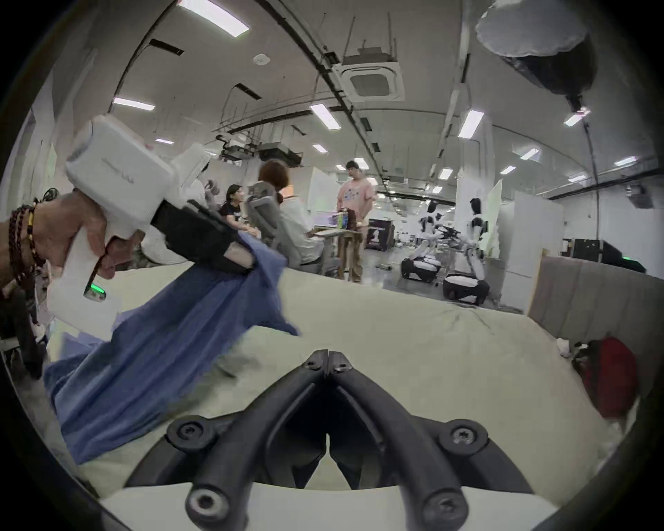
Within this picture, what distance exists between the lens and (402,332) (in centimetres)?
56.1

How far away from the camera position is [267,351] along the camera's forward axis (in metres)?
0.393

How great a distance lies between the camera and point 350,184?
259.3 centimetres

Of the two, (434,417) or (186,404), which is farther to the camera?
(434,417)

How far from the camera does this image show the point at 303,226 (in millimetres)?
1236

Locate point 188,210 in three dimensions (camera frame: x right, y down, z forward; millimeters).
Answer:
(-151, -58, 167)

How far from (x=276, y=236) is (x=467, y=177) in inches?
226.82

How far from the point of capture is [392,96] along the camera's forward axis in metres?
2.507

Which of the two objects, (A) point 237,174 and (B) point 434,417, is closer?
(B) point 434,417

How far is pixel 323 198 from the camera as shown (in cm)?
697.2

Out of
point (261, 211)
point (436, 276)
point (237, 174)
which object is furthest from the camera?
point (237, 174)

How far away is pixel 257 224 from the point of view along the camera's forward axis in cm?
127.5

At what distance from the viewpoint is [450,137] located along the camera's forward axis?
463.0cm

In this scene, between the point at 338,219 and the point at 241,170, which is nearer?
the point at 338,219

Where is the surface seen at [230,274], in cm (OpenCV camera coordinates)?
(-12.0, 1.0, 21.3)

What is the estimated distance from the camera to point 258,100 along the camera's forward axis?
4271mm

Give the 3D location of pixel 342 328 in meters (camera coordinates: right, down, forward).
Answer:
(0.031, 0.182, 0.552)

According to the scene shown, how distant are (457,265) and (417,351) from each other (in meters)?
3.526

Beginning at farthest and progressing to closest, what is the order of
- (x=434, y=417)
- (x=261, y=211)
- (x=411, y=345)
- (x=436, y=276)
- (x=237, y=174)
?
(x=237, y=174) → (x=436, y=276) → (x=261, y=211) → (x=411, y=345) → (x=434, y=417)

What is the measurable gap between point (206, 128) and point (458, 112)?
26.835 ft

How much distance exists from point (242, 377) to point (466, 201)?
19.955ft

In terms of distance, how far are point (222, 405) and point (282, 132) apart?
799.5 centimetres

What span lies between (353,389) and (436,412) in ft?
1.068
